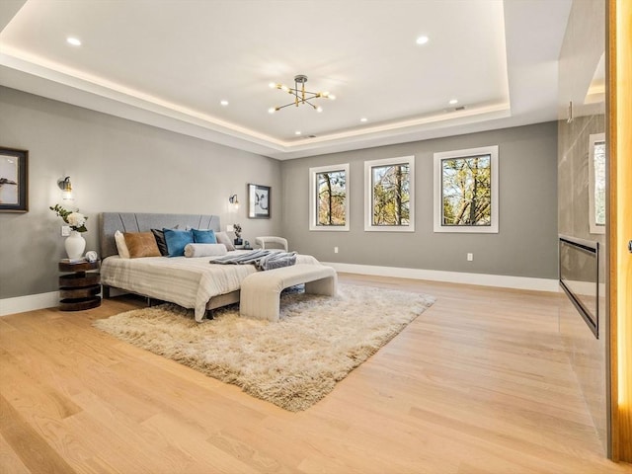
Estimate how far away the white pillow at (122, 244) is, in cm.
433.0
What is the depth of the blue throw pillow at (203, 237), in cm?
493.6
